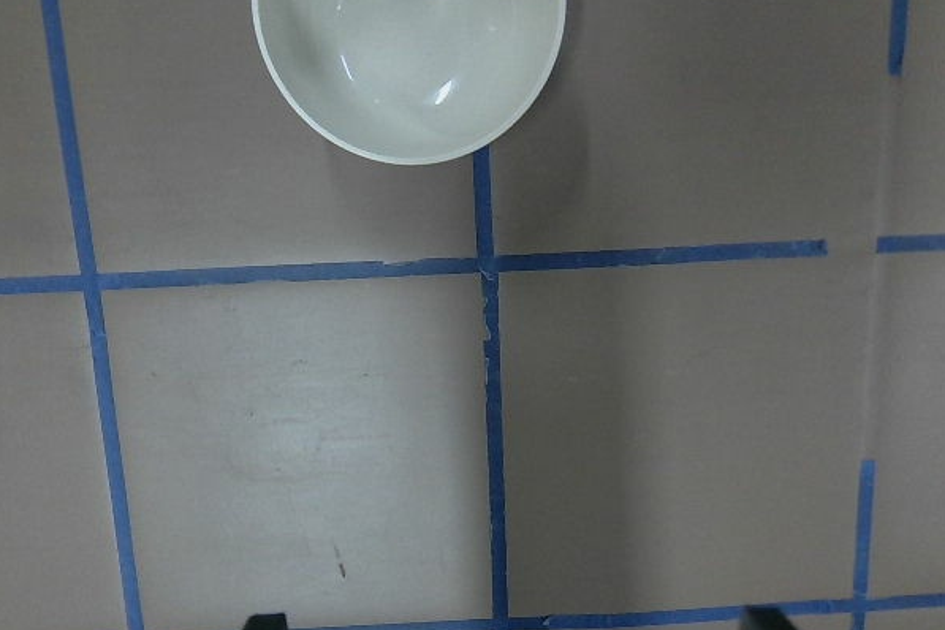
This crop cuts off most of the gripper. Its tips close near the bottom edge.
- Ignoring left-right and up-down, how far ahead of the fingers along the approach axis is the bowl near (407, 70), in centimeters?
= 26.3
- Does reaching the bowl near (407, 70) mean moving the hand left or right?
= left
